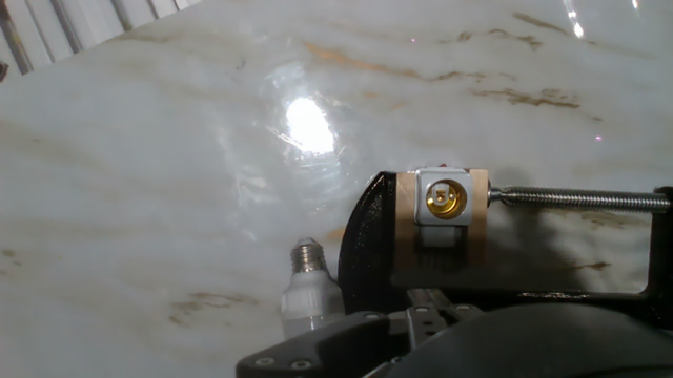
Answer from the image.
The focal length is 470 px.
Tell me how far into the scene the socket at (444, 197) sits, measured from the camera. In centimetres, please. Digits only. 36.6
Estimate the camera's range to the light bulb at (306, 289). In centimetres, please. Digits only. 35.5
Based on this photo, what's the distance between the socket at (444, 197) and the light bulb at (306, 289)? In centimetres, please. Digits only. 12.6
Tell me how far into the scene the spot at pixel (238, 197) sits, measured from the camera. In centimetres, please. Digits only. 38.8
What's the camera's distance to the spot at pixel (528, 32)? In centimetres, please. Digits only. 38.8
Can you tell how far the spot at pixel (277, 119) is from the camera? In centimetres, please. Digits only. 38.6
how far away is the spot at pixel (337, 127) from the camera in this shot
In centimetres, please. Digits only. 38.7
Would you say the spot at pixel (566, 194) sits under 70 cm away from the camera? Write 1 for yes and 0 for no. 1
